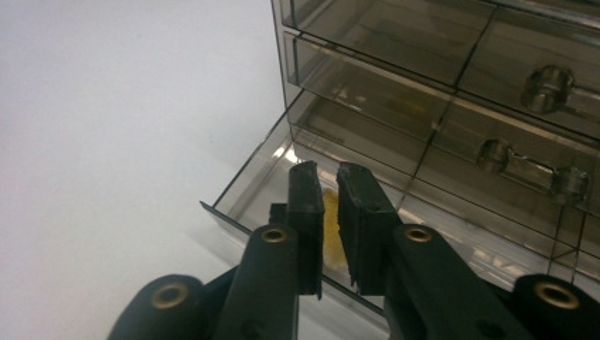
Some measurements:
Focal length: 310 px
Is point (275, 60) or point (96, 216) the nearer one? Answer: Point (96, 216)
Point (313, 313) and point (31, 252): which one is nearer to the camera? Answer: Point (313, 313)
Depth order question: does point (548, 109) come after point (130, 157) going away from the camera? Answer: No
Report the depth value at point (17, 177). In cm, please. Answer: 19.0 cm
